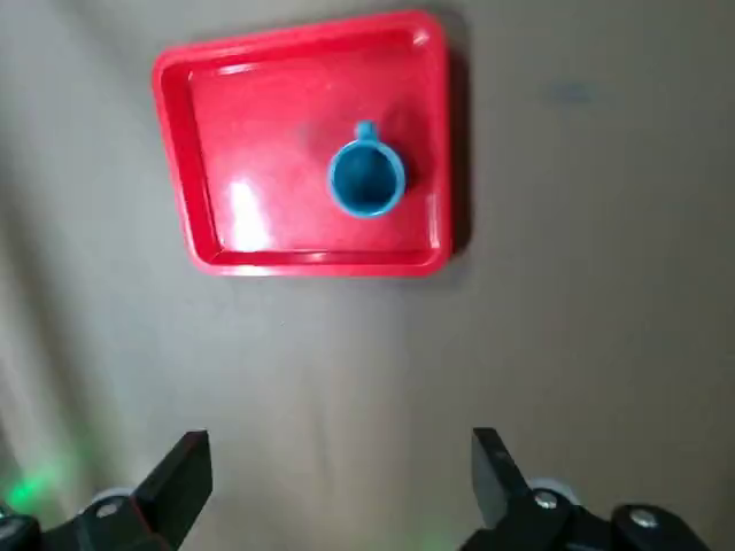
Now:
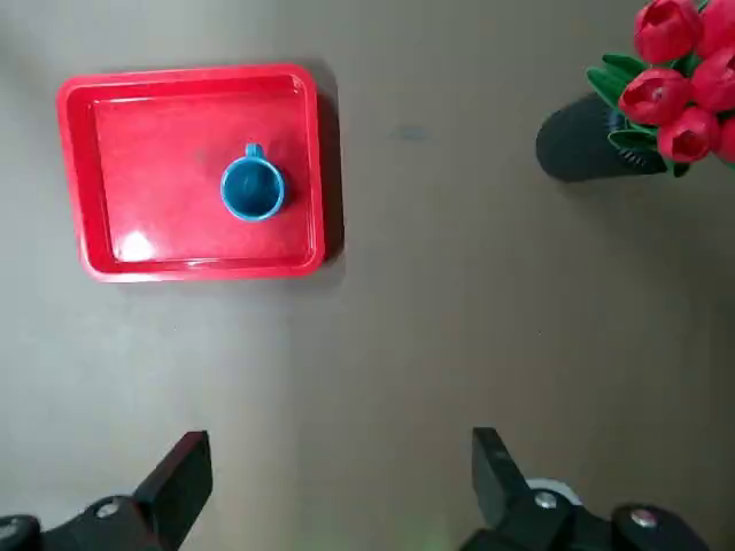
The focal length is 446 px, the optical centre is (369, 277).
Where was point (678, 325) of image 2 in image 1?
out of view
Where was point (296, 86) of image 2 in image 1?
[419, 42]
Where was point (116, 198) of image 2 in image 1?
[219, 182]
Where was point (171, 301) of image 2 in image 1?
[279, 292]
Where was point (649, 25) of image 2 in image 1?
out of view
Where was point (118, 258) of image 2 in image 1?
[224, 248]
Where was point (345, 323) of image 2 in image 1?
[469, 326]
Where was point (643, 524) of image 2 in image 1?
on the gripper
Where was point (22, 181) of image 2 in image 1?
[129, 166]
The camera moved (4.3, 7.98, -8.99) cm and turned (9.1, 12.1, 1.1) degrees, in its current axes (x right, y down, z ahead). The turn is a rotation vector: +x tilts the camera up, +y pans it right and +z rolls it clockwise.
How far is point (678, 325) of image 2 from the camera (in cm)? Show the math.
Same point in image 1: out of view, so can't triangulate
Depth by eye ≈ 60.6 cm
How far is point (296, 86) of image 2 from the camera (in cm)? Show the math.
Same point in image 1: (419, 42)
Lens distortion: small
Without the rotation = (419, 42) rotated by (-9.1, -12.1, -1.1) degrees = (321, 126)
Parallax in y = 126 - 86 = 40 px
Pixels from centre = 126 - 277 = -151 px
Depth = (focal length * move down - pixels from centre * move ahead) / parallax = (446 * 7.98 - (-151) * (-8.99)) / 40 = (3559.08 - 1357.49) / 40 = 2201.59 / 40 = 55.0 cm
